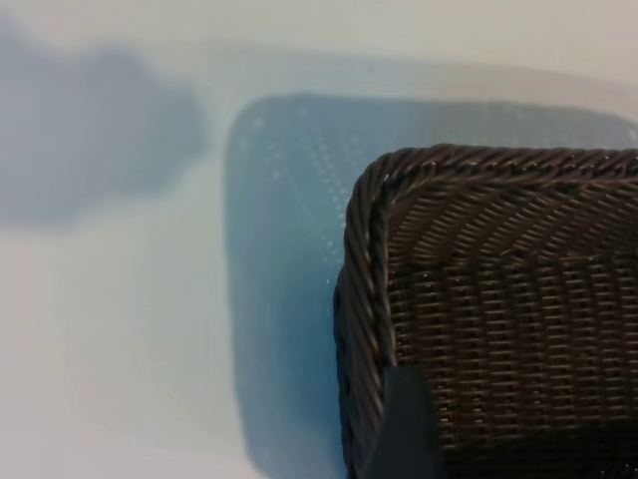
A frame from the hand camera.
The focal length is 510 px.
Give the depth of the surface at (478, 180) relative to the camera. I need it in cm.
It's about 12.5 cm away.
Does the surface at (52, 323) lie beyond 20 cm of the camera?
No
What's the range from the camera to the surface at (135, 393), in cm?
Depth: 12.5 cm.
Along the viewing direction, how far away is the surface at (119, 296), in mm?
Close to 127 mm.
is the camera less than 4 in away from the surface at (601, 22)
No
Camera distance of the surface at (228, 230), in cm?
14.0 cm or so.
